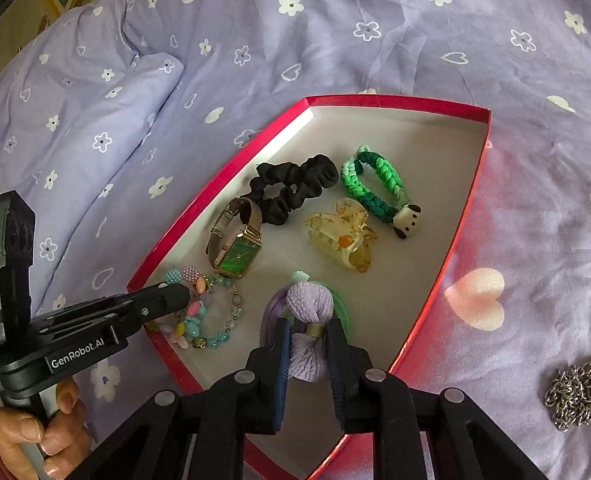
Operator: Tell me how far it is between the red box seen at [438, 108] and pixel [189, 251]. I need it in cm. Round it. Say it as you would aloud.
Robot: twenty-six centimetres
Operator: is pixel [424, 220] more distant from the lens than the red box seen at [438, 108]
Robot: no
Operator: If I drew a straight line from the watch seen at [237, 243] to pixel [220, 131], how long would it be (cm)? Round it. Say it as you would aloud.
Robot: twenty-five centimetres
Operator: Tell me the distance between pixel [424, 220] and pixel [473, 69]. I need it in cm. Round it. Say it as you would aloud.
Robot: twenty-three centimetres
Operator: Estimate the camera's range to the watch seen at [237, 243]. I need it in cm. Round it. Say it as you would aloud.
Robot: eighteen centimetres
